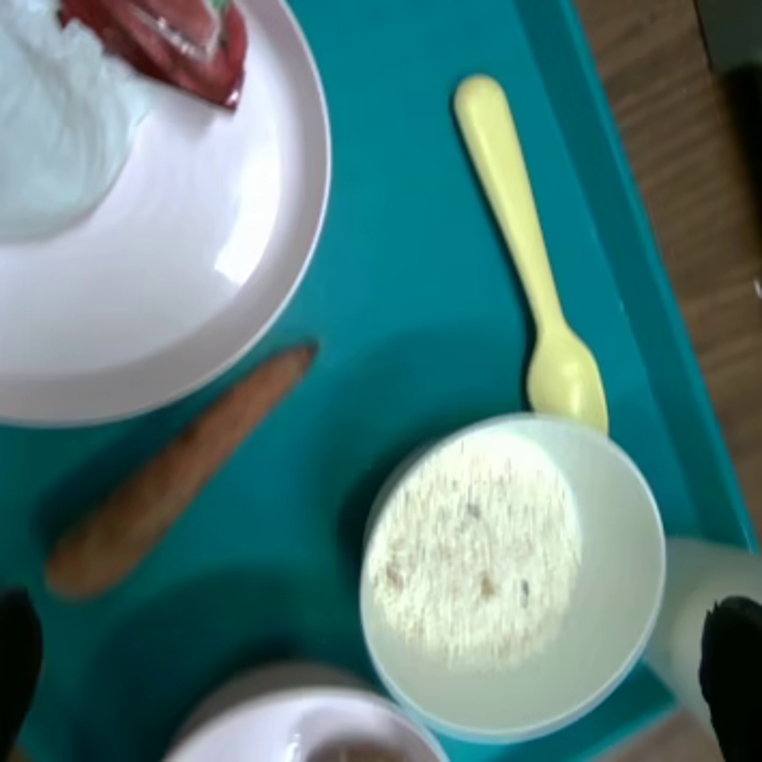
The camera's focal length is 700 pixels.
Input: Tell me whether the white bowl at (507, 707) is above or below the gripper axis in the wrist view, and how far. Report lengths in cm. Just the number. Use signs: + is down.
Output: 16.0
Input: How far ahead of your fingertips is the teal tray at (235, 602), counting only the way the gripper faces in cm? Just the number.
Output: 13.8
Input: how much further does the gripper need to advance to be level with the yellow spoon at (565, 374)
Report lengths in cm. Just the number.
Output: 19.0
Input: Tell me the sideways distance I'd have to cover to line up with the teal tray at (235, 602). Report lengths in cm. Just the number. Positive means right.
Output: -5.4
